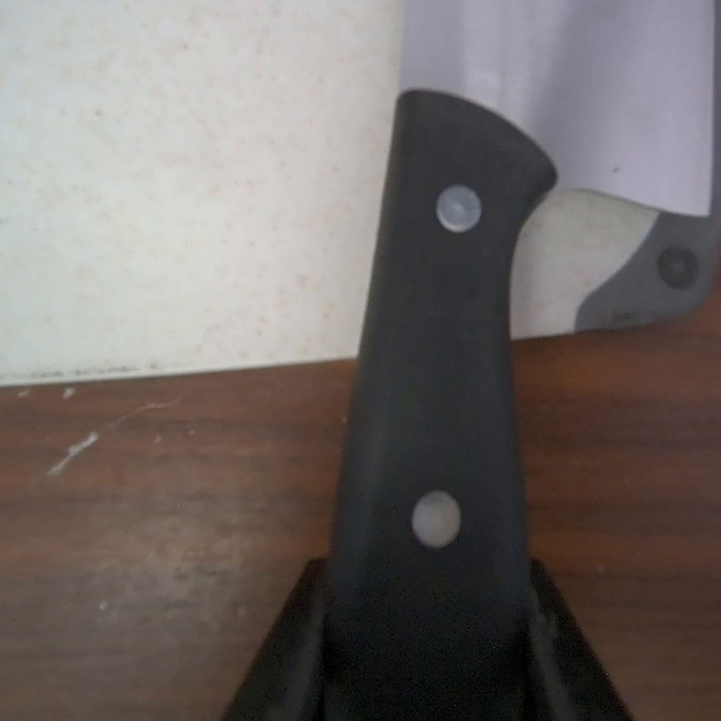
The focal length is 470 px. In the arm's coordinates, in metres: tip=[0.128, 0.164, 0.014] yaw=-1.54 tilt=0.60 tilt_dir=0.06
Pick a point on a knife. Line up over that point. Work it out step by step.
Knife: pixel (444, 333)
Spot straight below the gripper: (405, 572)
Offset right in the image ~ 0.006 m
Offset up in the image ~ 0.043 m
Image right, in the arm's axes = (cos(yaw), sin(yaw)) = (cos(-1.54), sin(-1.54)) = (0.031, -1.000)
Image up, in the arm's axes = (-sin(yaw), cos(yaw)) = (1.000, 0.031)
Move = offset right * image right + offset up * image up = 0.006 * (0.031, -1.000) + 0.043 * (1.000, 0.031) = (0.043, -0.005) m
Target = tip + move = (0.128, 0.164) + (0.043, -0.005) = (0.171, 0.159) m
Length of the move = sqrt(0.043**2 + (-0.005)**2) = 0.043 m
Lined up before moving (within 0.02 m)? 0.043 >= 0.02, so no
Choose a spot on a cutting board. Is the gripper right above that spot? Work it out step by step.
Cutting board: pixel (8, 138)
Spot straight below the gripper: (405, 572)
Offset right in the image ~ -0.086 m
Offset up in the image ~ 0.082 m
Image right, in the arm's axes = (cos(yaw), sin(yaw)) = (cos(-1.54), sin(-1.54)) = (0.031, -1.000)
Image up, in the arm's axes = (-sin(yaw), cos(yaw)) = (1.000, 0.031)
Move = offset right * image right + offset up * image up = -0.086 * (0.031, -1.000) + 0.082 * (1.000, 0.031) = (0.079, 0.089) m
Target = tip + move = (0.128, 0.164) + (0.079, 0.089) = (0.207, 0.253) m
Length of the move = sqrt(0.079**2 + 0.089**2) = 0.119 m
Lined up (within 0.02 m)? 0.119 >= 0.02, so no
